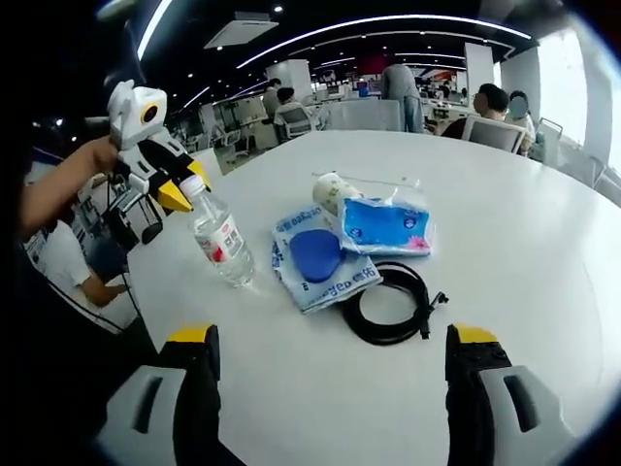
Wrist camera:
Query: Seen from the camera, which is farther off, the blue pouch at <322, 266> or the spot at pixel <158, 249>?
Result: the spot at pixel <158, 249>
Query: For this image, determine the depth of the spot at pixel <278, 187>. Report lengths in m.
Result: 0.593m
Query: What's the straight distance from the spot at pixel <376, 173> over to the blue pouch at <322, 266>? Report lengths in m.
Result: 0.383m
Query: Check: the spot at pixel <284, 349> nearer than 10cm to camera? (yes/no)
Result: no
